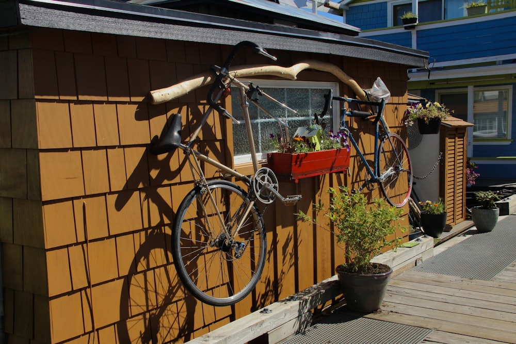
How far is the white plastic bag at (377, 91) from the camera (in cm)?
532.8
